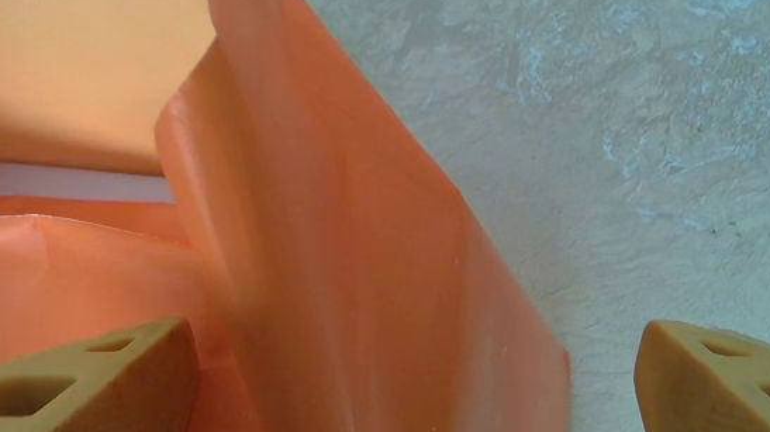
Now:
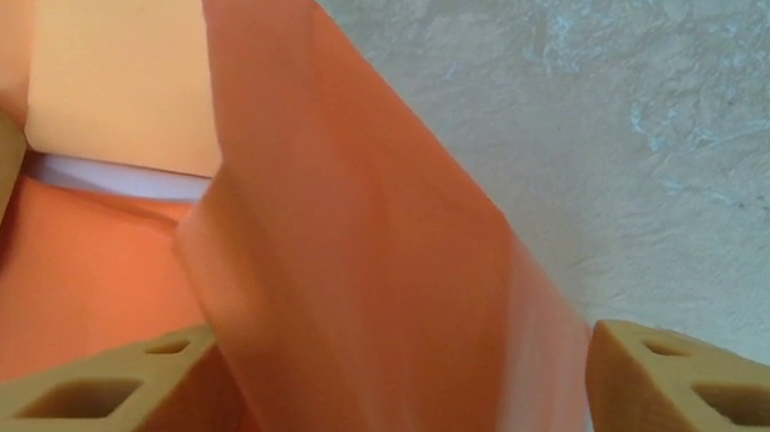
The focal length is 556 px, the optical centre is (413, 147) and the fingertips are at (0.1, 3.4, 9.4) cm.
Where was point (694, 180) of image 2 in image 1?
[667, 207]
